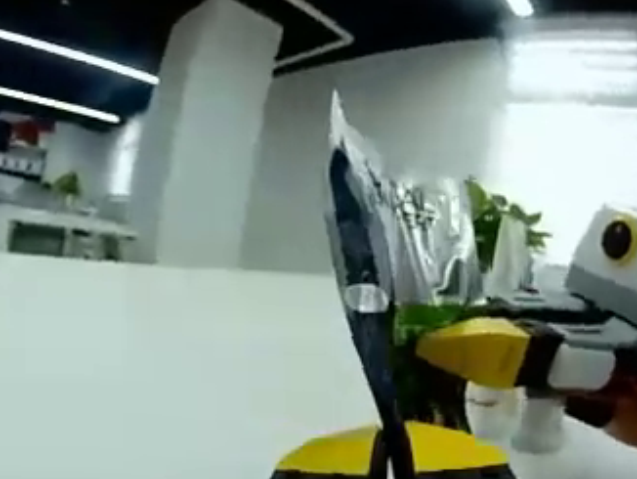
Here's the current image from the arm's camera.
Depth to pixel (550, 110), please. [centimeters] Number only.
230.6

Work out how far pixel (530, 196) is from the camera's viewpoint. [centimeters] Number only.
235.7

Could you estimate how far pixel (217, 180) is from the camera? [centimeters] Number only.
290.7

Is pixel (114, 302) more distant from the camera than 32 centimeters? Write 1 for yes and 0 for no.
1

